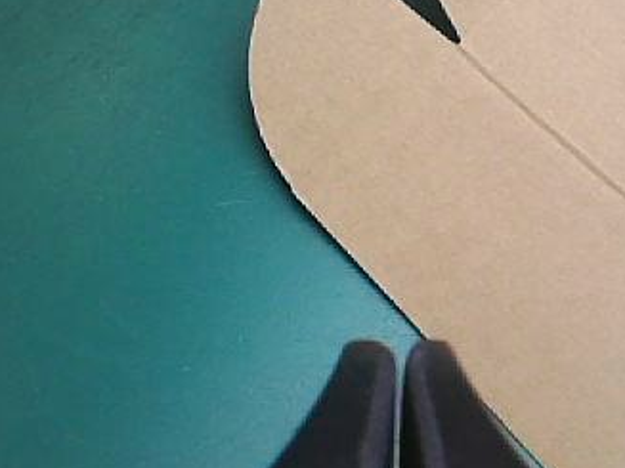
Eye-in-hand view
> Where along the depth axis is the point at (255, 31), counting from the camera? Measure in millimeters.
I'd say 453 mm.
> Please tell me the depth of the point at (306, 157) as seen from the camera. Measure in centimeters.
The point at (306, 157) sits about 42.8 cm away.
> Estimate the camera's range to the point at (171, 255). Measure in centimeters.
Roughly 40.6 cm from the viewpoint.
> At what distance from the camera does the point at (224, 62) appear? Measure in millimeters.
Looks like 456 mm.
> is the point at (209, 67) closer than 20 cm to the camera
no
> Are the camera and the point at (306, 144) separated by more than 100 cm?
no
